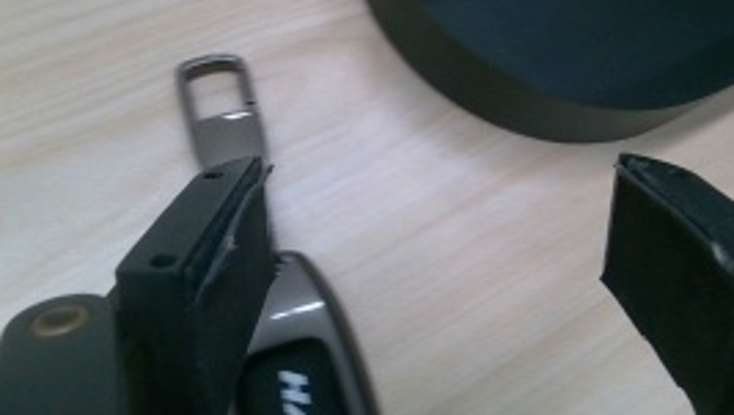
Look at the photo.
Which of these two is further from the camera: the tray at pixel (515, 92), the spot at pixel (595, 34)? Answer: The spot at pixel (595, 34)
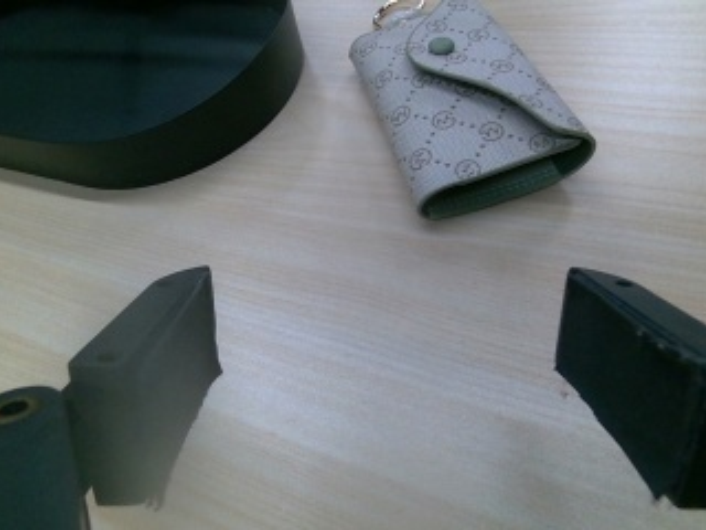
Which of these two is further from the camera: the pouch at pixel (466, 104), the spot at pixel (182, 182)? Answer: The spot at pixel (182, 182)
